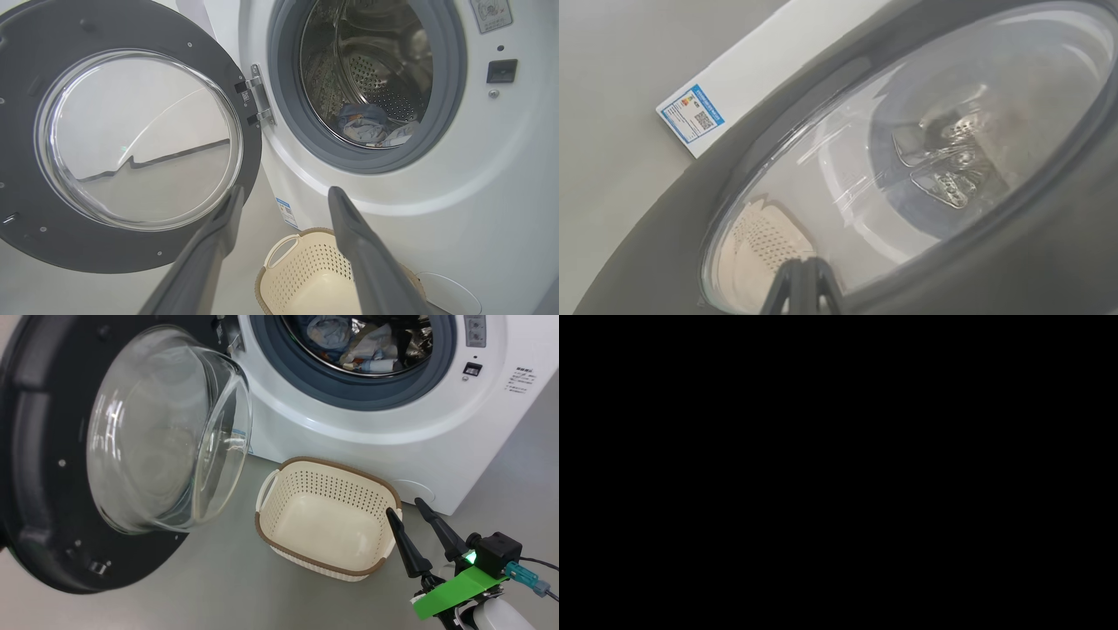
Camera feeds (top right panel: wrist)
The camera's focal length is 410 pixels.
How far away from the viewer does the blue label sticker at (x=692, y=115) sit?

62.7 cm

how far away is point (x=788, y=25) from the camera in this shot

51.1 cm

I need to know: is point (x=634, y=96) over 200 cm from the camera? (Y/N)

N

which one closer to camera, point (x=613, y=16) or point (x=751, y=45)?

point (x=751, y=45)

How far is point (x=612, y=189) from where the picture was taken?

60.4 cm

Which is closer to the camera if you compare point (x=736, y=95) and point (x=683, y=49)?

point (x=736, y=95)

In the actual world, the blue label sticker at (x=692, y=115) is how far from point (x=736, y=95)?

9.6 cm

